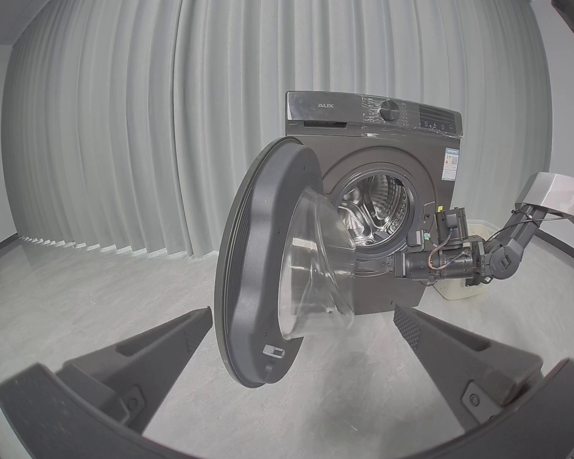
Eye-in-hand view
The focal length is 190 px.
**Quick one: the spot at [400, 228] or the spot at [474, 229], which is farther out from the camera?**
spot at [474, 229]

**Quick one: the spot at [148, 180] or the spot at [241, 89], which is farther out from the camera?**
spot at [148, 180]

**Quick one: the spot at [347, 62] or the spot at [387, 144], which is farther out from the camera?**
spot at [347, 62]

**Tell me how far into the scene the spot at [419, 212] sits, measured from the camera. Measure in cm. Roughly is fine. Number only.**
57

